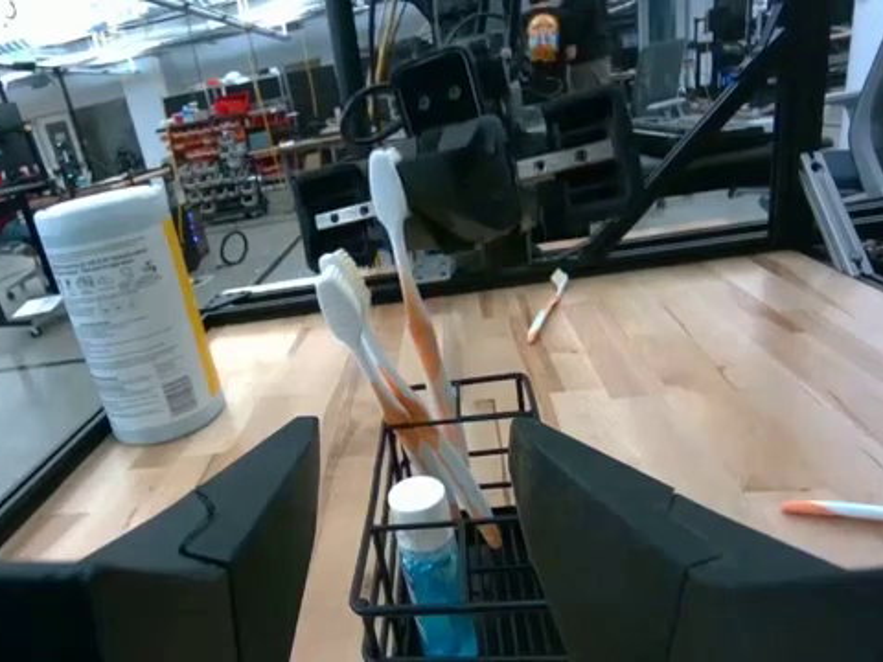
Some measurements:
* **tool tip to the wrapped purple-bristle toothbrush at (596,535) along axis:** no wrapped purple-bristle toothbrush visible
